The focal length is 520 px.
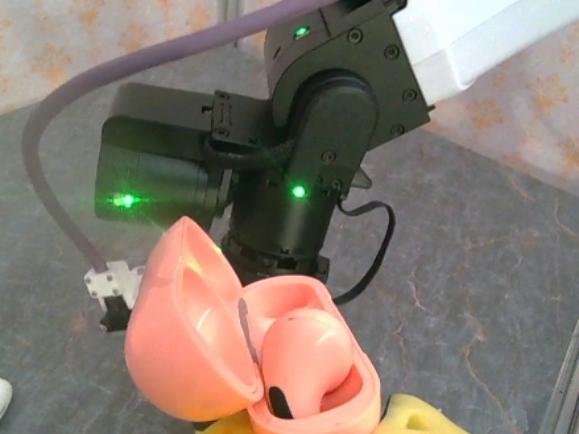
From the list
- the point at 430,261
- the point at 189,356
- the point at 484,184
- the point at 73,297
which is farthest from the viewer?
the point at 484,184

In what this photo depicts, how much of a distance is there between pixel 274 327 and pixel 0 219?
52.8 centimetres

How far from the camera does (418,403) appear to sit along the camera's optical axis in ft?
0.28

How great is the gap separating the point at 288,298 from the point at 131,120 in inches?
6.23

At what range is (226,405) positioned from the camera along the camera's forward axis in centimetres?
7.0

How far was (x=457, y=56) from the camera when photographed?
22.3 centimetres

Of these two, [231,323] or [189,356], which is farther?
[231,323]

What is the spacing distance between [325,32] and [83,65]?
641 mm

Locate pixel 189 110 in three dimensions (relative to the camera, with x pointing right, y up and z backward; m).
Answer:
(-0.049, 0.052, -0.258)

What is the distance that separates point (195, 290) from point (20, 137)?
0.65 m

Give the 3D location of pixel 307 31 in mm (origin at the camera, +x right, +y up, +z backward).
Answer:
(8, 82, -232)

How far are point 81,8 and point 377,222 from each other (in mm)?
496

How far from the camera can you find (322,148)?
235 millimetres

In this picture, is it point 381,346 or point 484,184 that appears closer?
point 381,346

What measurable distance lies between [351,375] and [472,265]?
0.51m

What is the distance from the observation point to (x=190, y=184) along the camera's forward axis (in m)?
0.26

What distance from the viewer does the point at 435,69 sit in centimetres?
22.4

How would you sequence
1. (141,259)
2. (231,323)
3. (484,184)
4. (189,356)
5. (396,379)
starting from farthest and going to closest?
1. (484,184)
2. (141,259)
3. (396,379)
4. (231,323)
5. (189,356)

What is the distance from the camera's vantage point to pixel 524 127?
74.8 centimetres

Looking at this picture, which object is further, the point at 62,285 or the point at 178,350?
the point at 62,285

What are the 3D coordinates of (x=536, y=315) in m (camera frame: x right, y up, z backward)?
(0.250, -0.100, -0.508)

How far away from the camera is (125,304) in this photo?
12.26 inches

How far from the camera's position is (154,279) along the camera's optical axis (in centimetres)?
8.1
